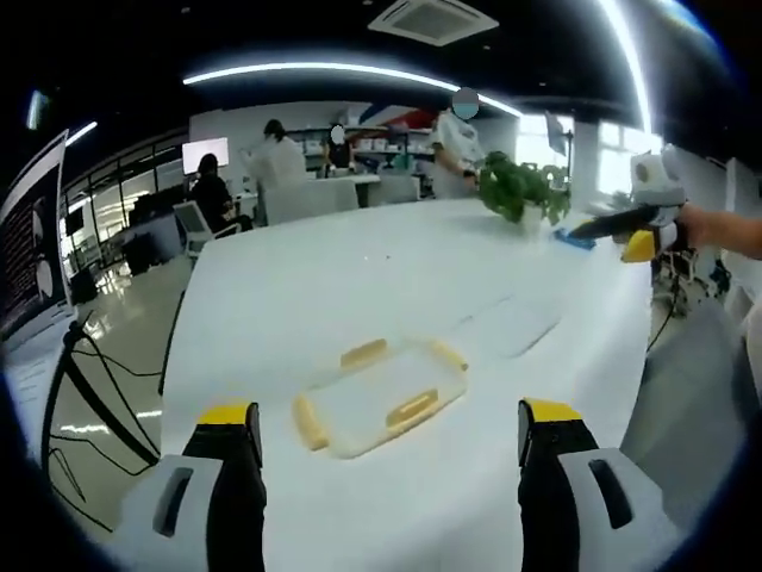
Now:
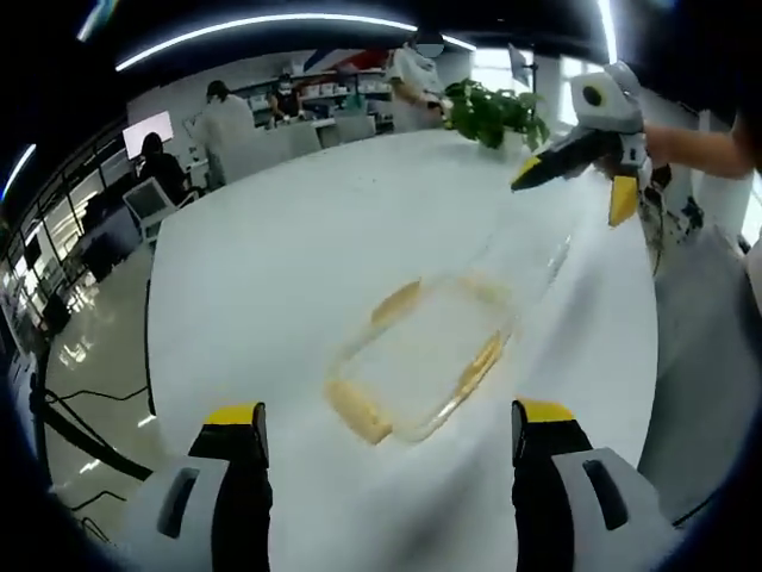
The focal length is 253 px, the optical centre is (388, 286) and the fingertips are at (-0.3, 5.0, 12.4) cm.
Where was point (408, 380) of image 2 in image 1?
[355, 413]
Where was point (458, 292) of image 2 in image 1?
[426, 354]
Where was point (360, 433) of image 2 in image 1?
[306, 440]
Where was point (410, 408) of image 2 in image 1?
[347, 432]
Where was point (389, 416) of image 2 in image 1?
[330, 435]
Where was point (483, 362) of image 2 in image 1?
[414, 412]
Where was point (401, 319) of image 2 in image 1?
[368, 368]
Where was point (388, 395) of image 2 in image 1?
[334, 420]
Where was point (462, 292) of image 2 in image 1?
[430, 355]
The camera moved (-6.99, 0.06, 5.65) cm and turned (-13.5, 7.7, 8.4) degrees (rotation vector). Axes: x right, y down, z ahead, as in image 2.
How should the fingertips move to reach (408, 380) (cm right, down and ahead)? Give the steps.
Same point in image 1: (355, 413)
Lens distortion: small
Without the rotation = (355, 413) rotated by (13.5, -7.7, -8.4) degrees = (338, 353)
Shift in x = 338 - 408 = -70 px
Pixels from centre = 338 - 388 = -50 px
Depth = (focal length * move right - pixels from centre * move ahead) / shift = (253 * (-6.99) - (-50) * 5.65) / (-70) = (-1768.47 - (-282.5)) / (-70) = -1485.97 / (-70) = 21.2 cm
Right of the camera: about 1.8 cm
Down from the camera: about 8.4 cm
From the fingertips = (right, down, depth) - fingertips = (1.8, 8.4, 21.2) - (-0.3, 5.0, 12.4) = (2.1, 3.4, 8.8) cm
Would closing now pinch that exact spot? no
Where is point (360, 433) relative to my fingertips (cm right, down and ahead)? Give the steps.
Same point in image 1: (306, 440)
Lens distortion: too large to triangulate
Depth: about 17.1 cm
Right of the camera: about -2.2 cm
Down from the camera: about 11.3 cm
From the fingertips = (right, down, depth) - fingertips = (-2.2, 11.3, 17.1) - (-0.3, 5.0, 12.4) = (-1.9, 6.3, 4.7) cm
Would closing now pinch that exact spot? no
